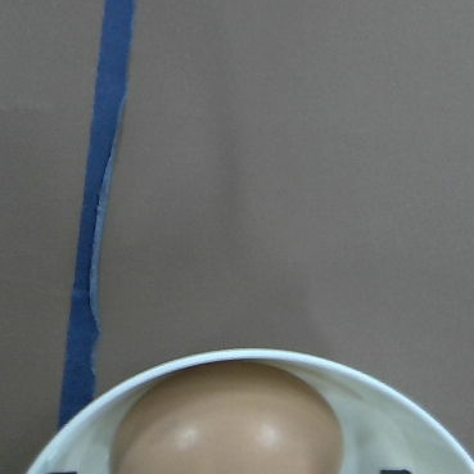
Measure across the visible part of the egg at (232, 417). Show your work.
Physical size ≈ 5.8 cm
Opposite edges: (123, 417), (335, 417)
Size in the image = 335 - 123 = 212 px
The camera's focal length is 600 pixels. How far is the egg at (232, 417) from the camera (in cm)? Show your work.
Distance from the camera = focal length * physical size / size in the image = 600 * 5.8 / 212 = 16.4 cm
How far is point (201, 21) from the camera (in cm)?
19.1
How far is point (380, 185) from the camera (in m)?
0.186
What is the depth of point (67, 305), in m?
0.185
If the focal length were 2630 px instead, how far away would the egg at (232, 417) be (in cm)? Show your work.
Distance from the camera = focal length * physical size / size in the image = 2630 * 5.8 / 212 = 72.0 cm
